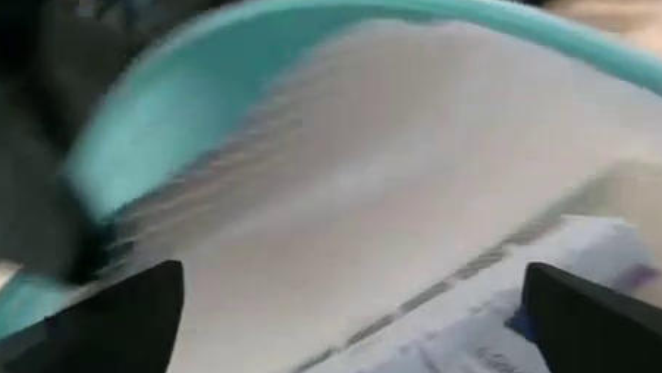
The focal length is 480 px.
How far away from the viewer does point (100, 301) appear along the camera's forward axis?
0.255 feet

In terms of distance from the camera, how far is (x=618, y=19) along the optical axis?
0.398 meters

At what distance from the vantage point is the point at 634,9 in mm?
402

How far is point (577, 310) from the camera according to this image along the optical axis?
0.289ft

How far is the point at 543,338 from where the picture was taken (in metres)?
0.098

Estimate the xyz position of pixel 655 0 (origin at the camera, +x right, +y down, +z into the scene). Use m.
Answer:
(0.264, -0.151, 0.399)

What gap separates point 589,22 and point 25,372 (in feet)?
1.538

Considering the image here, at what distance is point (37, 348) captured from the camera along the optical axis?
0.203 feet

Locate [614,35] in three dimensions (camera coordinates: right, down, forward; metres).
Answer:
(0.223, -0.118, 0.383)

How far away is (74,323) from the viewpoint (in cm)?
7.0

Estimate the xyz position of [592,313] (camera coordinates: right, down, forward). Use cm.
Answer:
(4.6, 2.3, 8.4)

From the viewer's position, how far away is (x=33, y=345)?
6.3cm

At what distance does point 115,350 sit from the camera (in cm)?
7.3
